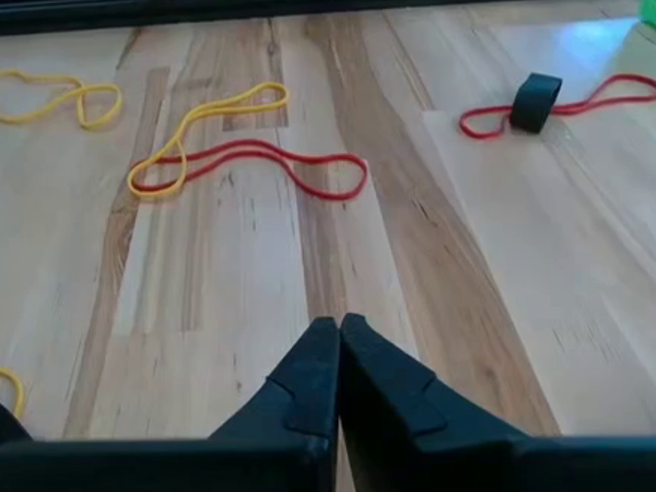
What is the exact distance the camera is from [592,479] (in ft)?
0.116

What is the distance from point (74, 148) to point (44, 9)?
208 mm

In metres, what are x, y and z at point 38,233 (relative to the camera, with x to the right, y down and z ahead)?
(-0.155, -0.006, 0.250)

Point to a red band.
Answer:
(286, 166)

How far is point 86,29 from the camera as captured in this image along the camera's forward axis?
0.429 m

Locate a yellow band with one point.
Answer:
(188,118)

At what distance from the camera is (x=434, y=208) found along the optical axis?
266 mm

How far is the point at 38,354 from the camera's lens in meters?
0.200

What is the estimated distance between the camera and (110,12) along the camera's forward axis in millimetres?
426

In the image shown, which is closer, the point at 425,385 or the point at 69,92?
the point at 425,385

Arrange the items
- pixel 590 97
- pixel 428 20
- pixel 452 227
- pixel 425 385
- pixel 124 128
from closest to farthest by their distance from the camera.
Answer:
pixel 425 385 < pixel 452 227 < pixel 124 128 < pixel 590 97 < pixel 428 20

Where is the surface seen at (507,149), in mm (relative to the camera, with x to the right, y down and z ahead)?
(108, -58, 303)

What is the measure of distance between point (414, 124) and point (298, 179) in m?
0.092

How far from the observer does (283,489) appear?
0.111ft

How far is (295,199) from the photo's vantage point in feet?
0.887

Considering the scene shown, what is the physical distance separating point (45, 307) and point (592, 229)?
10.62 inches

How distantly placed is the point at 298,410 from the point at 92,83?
14.81 inches

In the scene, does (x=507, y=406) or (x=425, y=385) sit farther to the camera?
(x=507, y=406)

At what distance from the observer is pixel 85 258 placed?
23.9 cm
